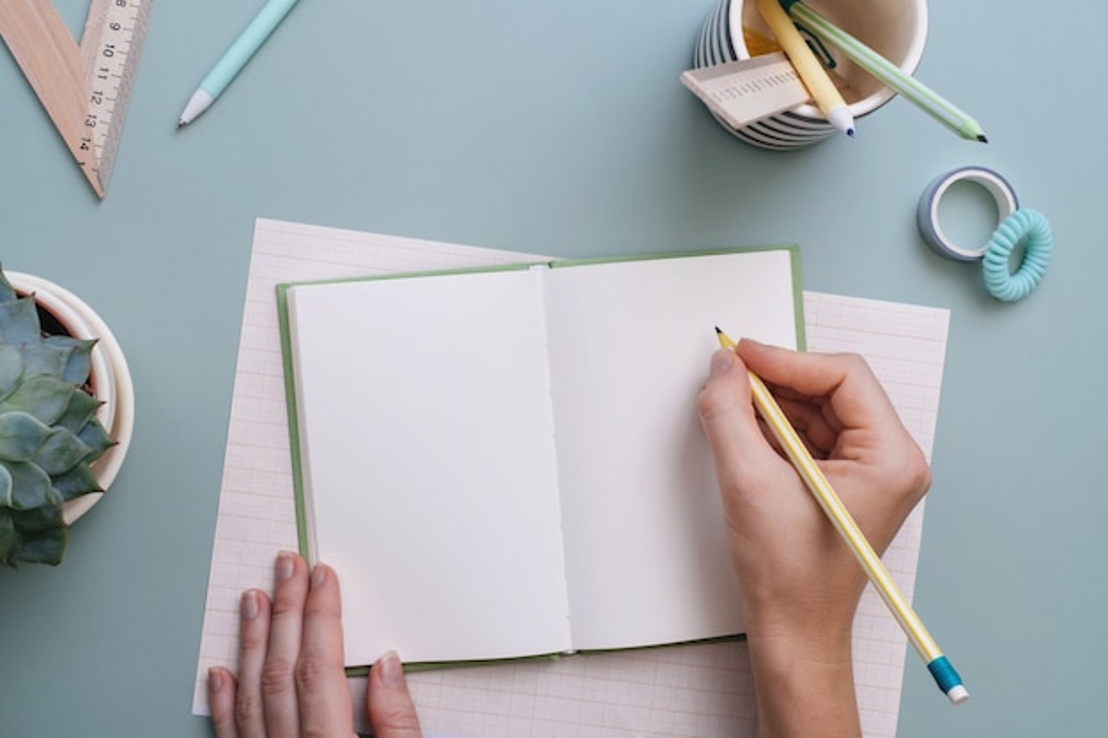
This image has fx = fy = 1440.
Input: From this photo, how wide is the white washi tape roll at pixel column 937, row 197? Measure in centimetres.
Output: Roughly 4.0 centimetres.
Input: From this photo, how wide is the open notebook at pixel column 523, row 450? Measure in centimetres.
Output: Roughly 20.9 centimetres.
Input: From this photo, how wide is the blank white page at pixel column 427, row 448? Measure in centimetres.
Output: Roughly 9.8 centimetres.
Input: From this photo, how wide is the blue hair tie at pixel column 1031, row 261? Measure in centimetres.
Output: Roughly 2.4 centimetres.
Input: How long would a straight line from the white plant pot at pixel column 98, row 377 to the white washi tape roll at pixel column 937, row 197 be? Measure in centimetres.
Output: That's roughly 33.3 centimetres.
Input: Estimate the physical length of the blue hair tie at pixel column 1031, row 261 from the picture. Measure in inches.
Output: Probably 1.5 inches.
